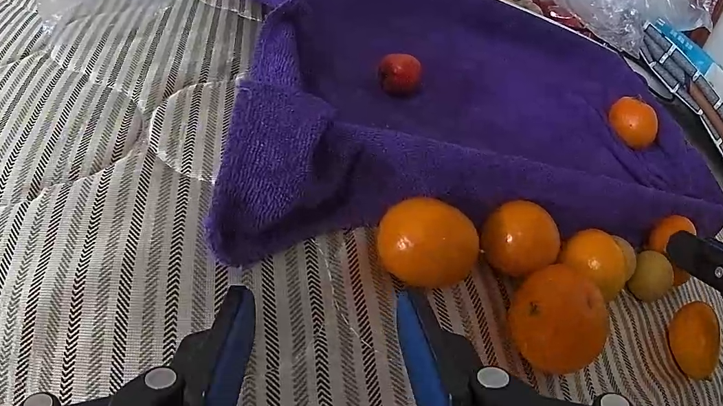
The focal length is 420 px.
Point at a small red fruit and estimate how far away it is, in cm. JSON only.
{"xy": [399, 71], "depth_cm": 21.0}
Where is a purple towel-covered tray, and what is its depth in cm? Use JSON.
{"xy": [470, 119], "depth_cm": 22.5}
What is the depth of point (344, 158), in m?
0.139
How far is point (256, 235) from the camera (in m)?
0.136
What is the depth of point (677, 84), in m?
0.358
